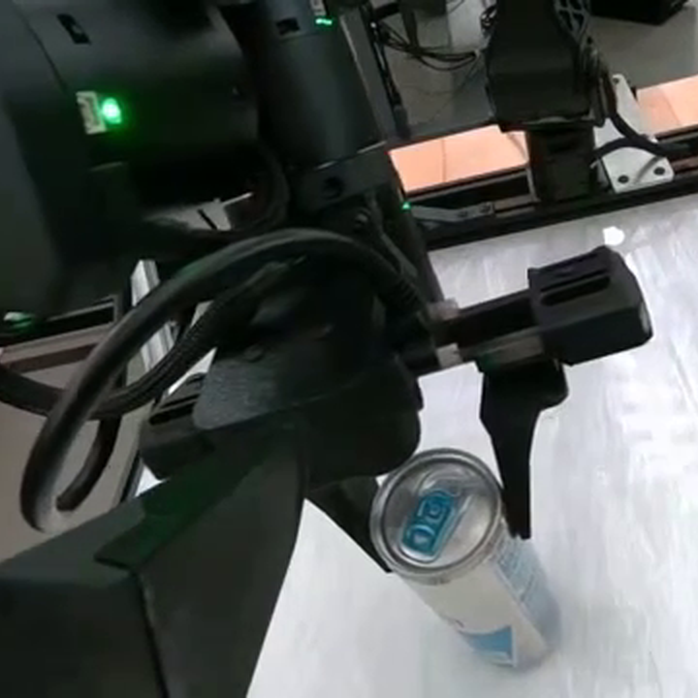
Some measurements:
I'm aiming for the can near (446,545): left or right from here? left
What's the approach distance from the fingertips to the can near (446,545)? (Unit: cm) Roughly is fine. 9 centimetres
